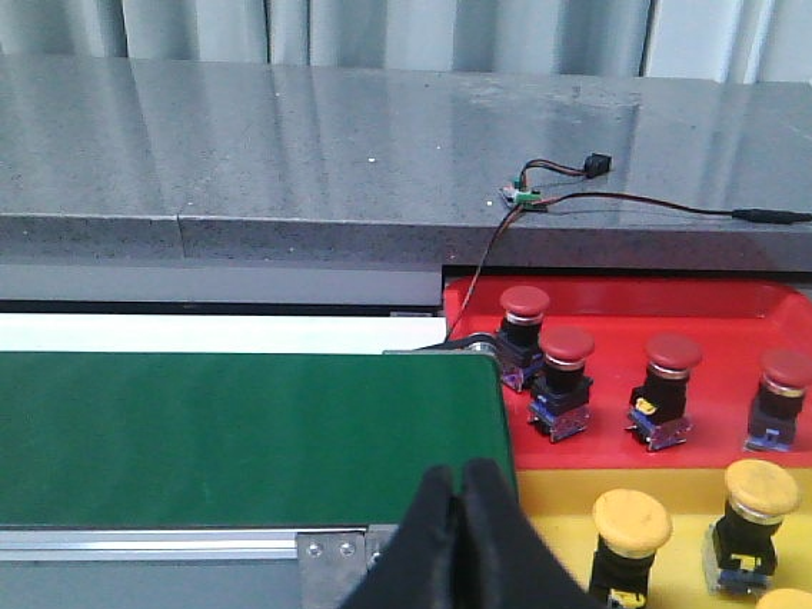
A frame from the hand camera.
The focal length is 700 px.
**Question:** In image coordinates where x increases rightward, what sign, positive or negative, does the horizontal displacement from the yellow button at (634, 522) to the red button at (789, 368) have?
**Answer:** Positive

**Question:** Suppose the yellow button at (634, 522) is centered in the frame; which way should the camera turn to center the red button at (789, 368) instead, right or left?
**Answer:** Right

